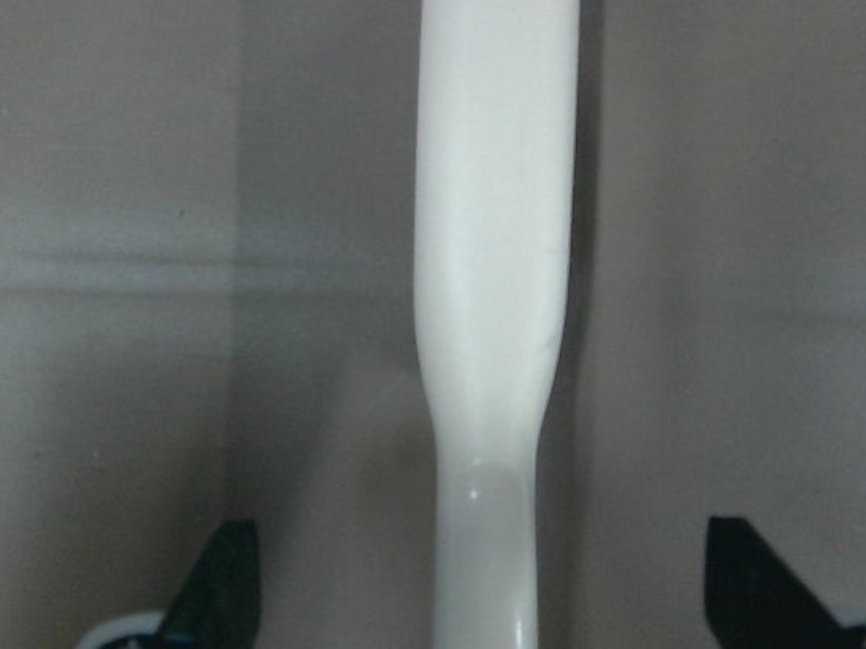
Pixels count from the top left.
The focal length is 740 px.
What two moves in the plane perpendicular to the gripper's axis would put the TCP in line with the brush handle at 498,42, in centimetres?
right: 0.4, up: 11.0
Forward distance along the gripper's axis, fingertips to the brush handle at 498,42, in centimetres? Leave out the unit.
2.9
